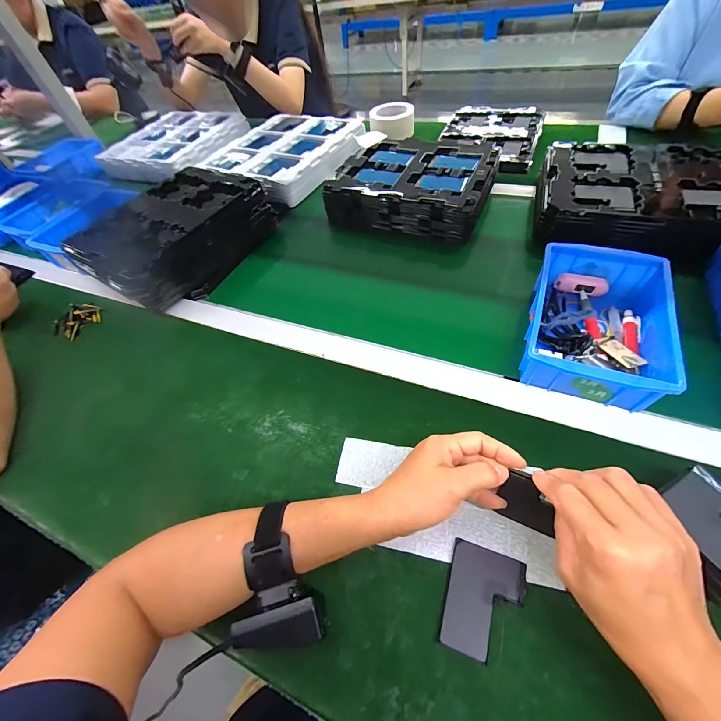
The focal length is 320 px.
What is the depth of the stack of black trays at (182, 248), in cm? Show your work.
Edges: (94, 278), (259, 183)
Physical size ≈ 34.4 cm
Apparent size = sqrt((259 - 94)^2 + (278 - 183)^2) = 190 px
Depth = focal length * physical size / apparent size = 320 * 34.4 / 190 = 57.9 cm
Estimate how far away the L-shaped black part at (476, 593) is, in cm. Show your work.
Edges: (496, 552), (458, 652)
Physical size ≈ 8.9 cm
Apparent size = sqrt((496 - 458)^2 + (652 - 552)^2) = 107 px
Depth = focal length * physical size / apparent size = 320 * 8.9 / 107 = 26.6 cm
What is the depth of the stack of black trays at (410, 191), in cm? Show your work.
Edges: (324, 183), (487, 198)
Physical size ≈ 31.1 cm
Apparent size = sqrt((487 - 324)^2 + (198 - 183)^2) = 164 px
Depth = focal length * physical size / apparent size = 320 * 31.1 / 164 = 60.7 cm
